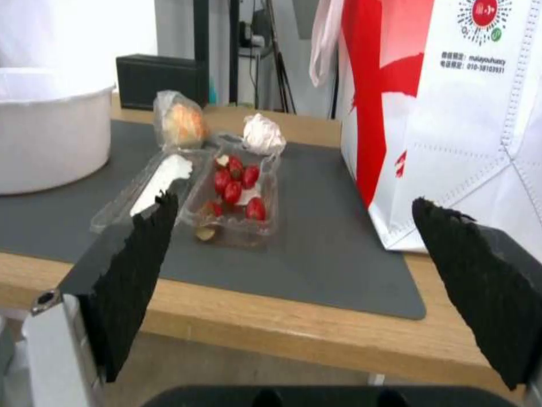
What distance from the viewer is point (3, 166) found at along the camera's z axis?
1.177 ft

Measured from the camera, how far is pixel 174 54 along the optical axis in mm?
933

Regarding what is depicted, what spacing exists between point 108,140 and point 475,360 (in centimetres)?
53.3

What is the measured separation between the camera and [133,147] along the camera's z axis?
528mm

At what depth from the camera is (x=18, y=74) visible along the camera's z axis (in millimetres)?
482

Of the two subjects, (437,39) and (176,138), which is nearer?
(437,39)

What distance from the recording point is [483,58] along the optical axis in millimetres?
272

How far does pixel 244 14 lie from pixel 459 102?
2771 millimetres

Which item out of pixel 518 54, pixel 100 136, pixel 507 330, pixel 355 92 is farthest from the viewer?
pixel 100 136

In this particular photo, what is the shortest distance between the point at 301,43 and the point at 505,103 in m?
2.775

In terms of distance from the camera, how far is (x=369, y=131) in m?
0.346

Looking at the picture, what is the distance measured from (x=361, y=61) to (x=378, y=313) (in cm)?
22.6

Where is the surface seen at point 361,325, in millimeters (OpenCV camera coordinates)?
(85, 86, 261)

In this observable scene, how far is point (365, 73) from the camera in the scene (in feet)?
1.121

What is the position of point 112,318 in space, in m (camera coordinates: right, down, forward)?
(-0.046, 0.025, 0.080)

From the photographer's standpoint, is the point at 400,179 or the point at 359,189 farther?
the point at 359,189

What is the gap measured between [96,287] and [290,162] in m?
0.484

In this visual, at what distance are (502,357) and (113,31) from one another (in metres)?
1.005

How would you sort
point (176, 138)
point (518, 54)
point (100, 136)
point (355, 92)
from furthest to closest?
point (176, 138) → point (100, 136) → point (355, 92) → point (518, 54)

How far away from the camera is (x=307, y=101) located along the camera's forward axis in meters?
2.997

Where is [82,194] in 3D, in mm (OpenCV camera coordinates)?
(-264, -9, 387)

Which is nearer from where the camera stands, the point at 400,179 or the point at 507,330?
the point at 507,330

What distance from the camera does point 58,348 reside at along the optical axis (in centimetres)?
6.2
